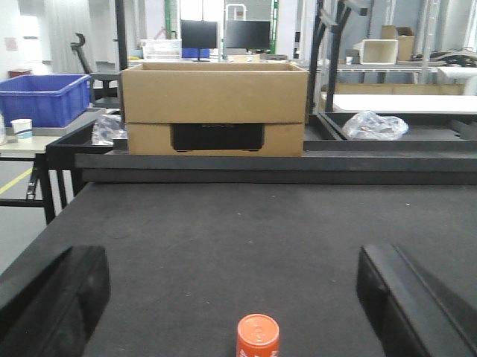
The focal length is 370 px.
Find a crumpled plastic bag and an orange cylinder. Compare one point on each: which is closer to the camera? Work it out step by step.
Crumpled plastic bag: at (378, 123), depth ≈ 168.9 cm
Orange cylinder: at (258, 337), depth ≈ 40.0 cm
Comparison: 40.0 < 168.9
Closer: orange cylinder
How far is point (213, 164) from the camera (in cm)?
94.8
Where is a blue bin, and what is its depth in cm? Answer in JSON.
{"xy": [45, 97], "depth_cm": 146.2}
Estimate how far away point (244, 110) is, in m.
0.93
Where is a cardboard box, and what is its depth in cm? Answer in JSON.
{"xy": [215, 108], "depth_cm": 92.2}
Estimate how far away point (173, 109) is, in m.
0.92
